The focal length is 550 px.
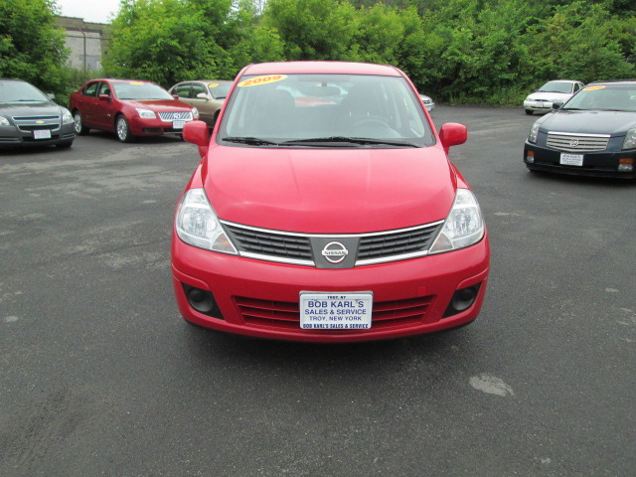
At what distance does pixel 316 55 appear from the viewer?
995 inches

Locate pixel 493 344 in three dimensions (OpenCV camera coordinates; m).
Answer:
(1.01, 0.61, 3.14)

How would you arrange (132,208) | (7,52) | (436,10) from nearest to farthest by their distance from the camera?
(132,208) < (7,52) < (436,10)

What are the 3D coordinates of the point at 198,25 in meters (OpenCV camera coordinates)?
(-3.88, -6.91, 17.72)

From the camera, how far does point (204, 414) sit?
8.12 feet

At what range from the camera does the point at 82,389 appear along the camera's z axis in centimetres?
267

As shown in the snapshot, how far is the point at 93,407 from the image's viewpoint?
2521 millimetres

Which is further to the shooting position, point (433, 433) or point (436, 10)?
point (436, 10)

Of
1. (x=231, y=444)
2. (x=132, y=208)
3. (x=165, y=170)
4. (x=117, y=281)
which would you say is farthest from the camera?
(x=165, y=170)

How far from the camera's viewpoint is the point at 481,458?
7.20 ft

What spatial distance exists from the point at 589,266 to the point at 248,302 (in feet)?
10.2

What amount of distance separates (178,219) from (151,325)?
0.80m

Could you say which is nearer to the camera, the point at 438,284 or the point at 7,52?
the point at 438,284

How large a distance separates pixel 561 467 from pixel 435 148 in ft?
6.69

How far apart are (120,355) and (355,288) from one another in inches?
55.2

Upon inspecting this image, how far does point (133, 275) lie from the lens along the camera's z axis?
4.16 metres

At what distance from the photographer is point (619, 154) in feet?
24.2

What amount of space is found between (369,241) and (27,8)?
50.6 ft

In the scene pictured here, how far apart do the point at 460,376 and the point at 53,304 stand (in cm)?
264

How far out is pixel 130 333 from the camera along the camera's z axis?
324cm

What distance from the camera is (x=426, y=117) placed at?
3.90m

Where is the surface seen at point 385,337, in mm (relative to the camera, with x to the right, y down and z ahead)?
(327, 482, 2662)

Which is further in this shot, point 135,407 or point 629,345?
point 629,345
